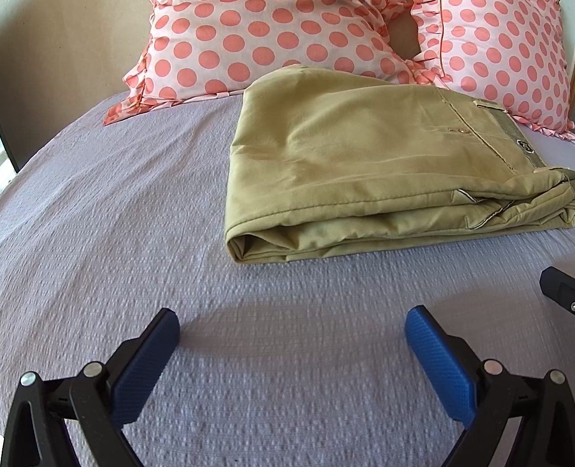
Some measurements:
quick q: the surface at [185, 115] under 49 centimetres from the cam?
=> yep
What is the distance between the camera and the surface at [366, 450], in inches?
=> 3.0 inches.
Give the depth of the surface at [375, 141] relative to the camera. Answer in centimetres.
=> Its depth is about 19.4 centimetres.
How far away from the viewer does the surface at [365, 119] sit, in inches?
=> Somewhere near 8.4 inches.
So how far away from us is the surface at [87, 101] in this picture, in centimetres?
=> Roughly 49.4 centimetres.
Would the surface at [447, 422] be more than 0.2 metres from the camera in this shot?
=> nope
